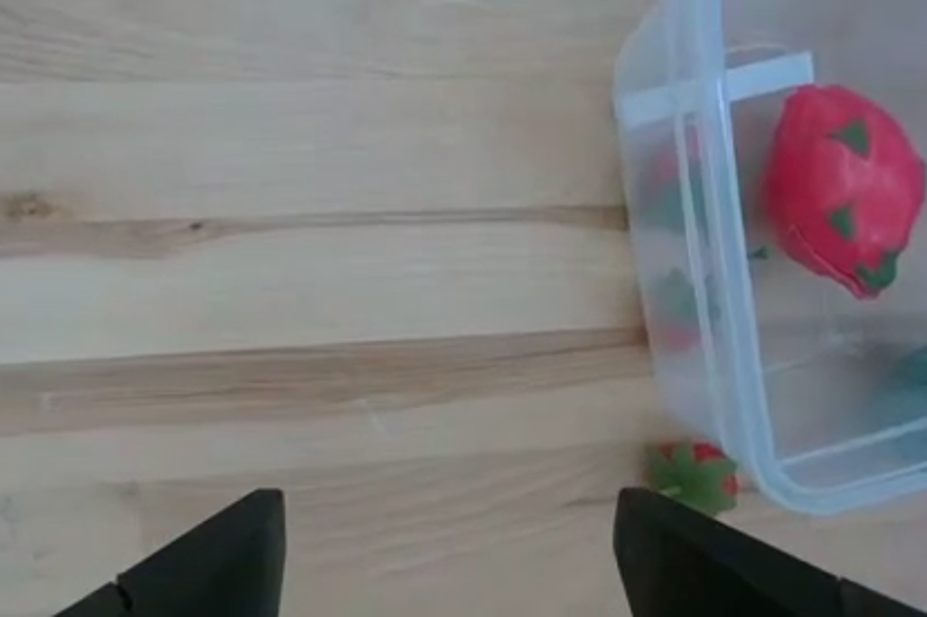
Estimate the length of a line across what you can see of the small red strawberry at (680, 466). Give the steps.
True span ≈ 3.8 cm
Endpoints: (647, 451), (736, 492)
Apparent span = √((736 − 647)² + (492 − 451)²) = 98 px
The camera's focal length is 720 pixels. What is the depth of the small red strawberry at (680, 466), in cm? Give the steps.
Distance from the camera = focal length × true span ÷ apparent span = 720 × 3.8 ÷ 98 = 27.9 cm
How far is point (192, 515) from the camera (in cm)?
27.1
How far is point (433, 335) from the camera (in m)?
0.273
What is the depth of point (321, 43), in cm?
25.0
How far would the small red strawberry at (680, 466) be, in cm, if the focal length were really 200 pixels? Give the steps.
Distance from the camera = focal length × true span ÷ apparent span = 200 × 3.8 ÷ 98 = 7.8 cm
